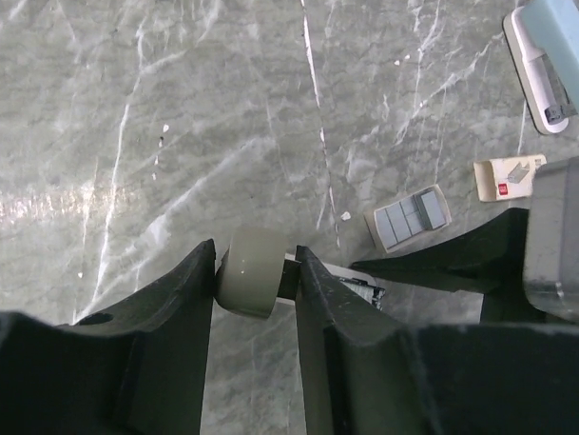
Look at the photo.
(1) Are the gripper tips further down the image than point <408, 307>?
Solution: no
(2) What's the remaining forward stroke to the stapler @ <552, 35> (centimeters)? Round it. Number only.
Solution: 20
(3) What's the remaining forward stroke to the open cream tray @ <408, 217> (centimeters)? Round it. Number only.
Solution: 8
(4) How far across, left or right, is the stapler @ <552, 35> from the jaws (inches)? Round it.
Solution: right by 8
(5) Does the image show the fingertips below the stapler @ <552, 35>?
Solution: yes
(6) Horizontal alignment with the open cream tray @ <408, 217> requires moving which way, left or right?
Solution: right
